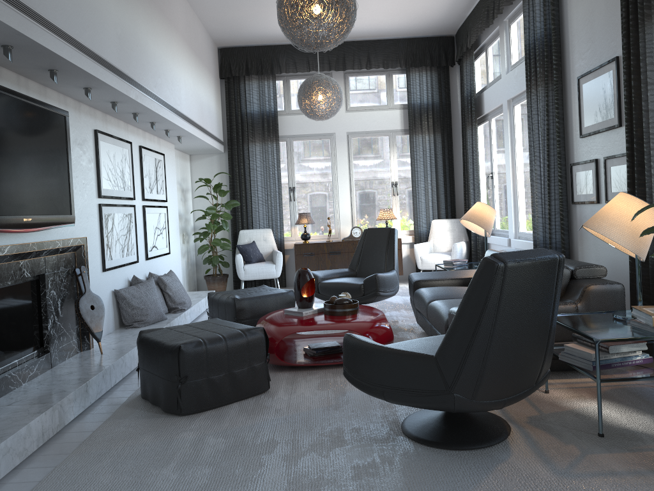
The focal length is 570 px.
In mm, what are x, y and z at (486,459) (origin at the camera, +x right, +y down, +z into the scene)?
(625, 926, 2211)

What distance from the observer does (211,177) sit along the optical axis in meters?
7.81

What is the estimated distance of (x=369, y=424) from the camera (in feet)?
8.60

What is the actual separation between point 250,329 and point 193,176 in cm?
503

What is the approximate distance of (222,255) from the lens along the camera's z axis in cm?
784

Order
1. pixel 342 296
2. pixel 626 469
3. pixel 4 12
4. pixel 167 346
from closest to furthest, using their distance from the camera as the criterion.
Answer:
pixel 626 469
pixel 4 12
pixel 167 346
pixel 342 296

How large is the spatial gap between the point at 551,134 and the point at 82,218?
12.2ft

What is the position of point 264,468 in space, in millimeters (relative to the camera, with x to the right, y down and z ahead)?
(-249, 971, 2241)

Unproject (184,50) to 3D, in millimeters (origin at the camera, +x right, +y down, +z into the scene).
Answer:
(-1445, -1739, 5730)

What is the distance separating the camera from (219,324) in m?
3.34

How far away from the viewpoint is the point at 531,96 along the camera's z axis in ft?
16.5

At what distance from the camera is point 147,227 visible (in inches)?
213

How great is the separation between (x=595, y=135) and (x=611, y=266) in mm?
960

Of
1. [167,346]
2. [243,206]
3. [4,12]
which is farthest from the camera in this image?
[243,206]

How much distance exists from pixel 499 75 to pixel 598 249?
2.82 m

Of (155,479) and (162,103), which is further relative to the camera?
(162,103)

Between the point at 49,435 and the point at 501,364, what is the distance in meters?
2.06

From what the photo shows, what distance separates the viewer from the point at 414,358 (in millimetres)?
2227

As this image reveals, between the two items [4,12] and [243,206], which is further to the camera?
[243,206]

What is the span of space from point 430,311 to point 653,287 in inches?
52.9

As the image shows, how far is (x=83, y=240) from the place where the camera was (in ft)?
12.6

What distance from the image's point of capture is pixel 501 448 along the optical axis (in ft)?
7.56

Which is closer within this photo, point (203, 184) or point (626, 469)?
point (626, 469)
